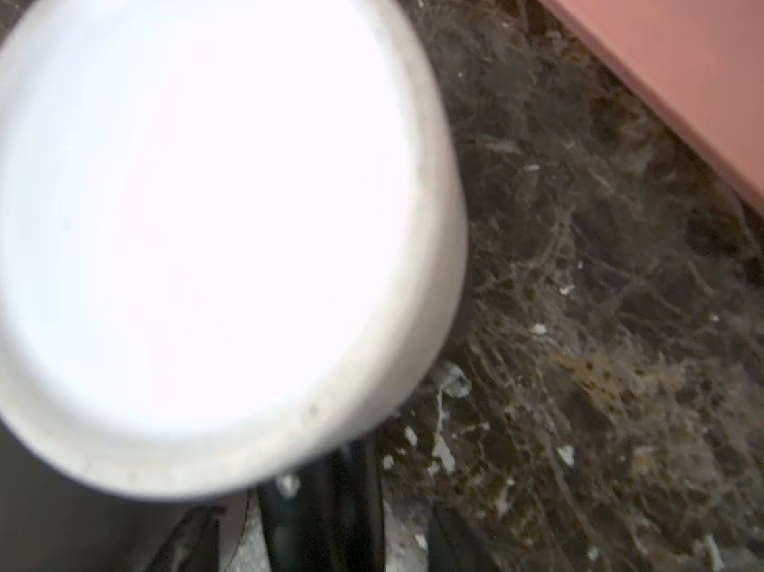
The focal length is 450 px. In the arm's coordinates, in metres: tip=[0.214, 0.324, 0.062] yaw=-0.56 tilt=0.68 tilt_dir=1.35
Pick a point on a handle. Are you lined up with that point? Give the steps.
Handle: pixel (323, 503)
Spot straight below the gripper: (315, 529)
Offset right in the image: about 0.005 m
Offset up in the image: about 0.009 m
Image right, in the arm's axes = (cos(yaw), sin(yaw)) = (cos(-0.56), sin(-0.56)) = (0.847, -0.531)
Image up, in the arm's axes = (-sin(yaw), cos(yaw)) = (0.531, 0.847)
Move = offset right * image right + offset up * image up = 0.005 * (0.847, -0.531) + 0.009 * (0.531, 0.847) = (0.009, 0.005) m
Target = tip + move = (0.214, 0.324) + (0.009, 0.005) = (0.223, 0.329) m
Length of the move = sqrt(0.009^2 + 0.005^2) = 0.010 m
Lined up (within 0.02 m)? 0.010 < 0.02, so yes
